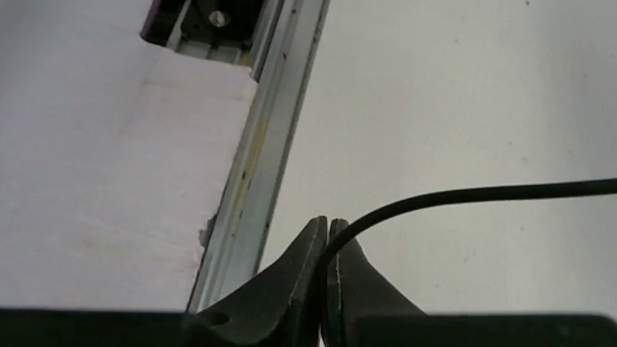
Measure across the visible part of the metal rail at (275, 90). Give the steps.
Physical size ≈ 4.3 cm
Edges: (257, 85), (302, 97)
Size in the image = sqrt((302 - 257)^2 + (97 - 85)^2) = 47 px
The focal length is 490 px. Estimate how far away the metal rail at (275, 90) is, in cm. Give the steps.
Depth = focal length * physical size / size in the image = 490 * 4.3 / 47 = 44.8 cm
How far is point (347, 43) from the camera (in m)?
0.481
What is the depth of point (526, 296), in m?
0.374
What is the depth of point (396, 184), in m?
0.411
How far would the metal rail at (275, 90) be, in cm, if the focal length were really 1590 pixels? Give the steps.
Depth = focal length * physical size / size in the image = 1590 * 4.3 / 47 = 145.5 cm
